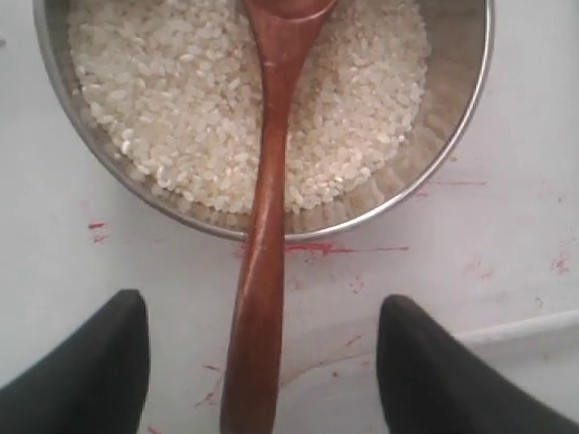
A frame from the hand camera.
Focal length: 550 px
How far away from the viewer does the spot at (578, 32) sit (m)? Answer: About 0.270m.
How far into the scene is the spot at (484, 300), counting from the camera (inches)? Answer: About 10.2in.
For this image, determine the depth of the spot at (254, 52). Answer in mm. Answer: About 190mm.
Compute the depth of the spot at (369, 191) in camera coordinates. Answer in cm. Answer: About 18.4cm.
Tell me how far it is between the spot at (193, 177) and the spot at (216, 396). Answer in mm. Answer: About 101mm.
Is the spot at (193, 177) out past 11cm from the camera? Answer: Yes.
